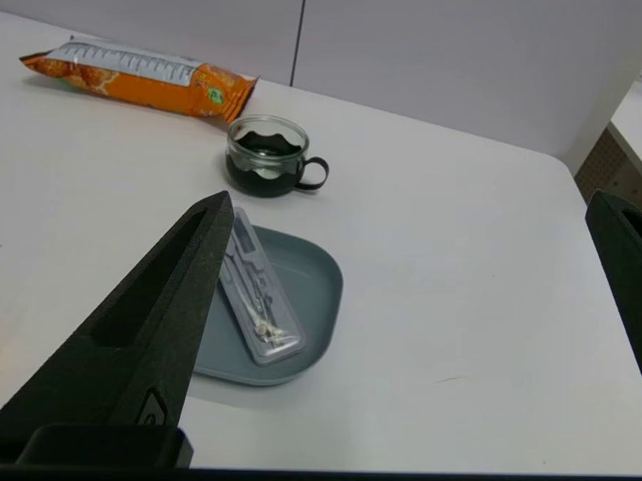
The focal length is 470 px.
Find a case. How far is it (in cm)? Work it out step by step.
Pixel: (260, 302)
Edges: (228, 298), (276, 275)
Apparent size = √((276 − 228)² + (298 − 275)²) = 53 px
Actual size ≈ 3.6 cm
Depth = focal length × actual size / apparent size = 470 × 3.6 / 53 = 31.9 cm
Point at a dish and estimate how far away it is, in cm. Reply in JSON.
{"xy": [318, 288], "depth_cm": 36.1}
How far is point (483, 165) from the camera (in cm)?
59.4
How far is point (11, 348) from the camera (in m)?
0.277
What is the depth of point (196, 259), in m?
0.092
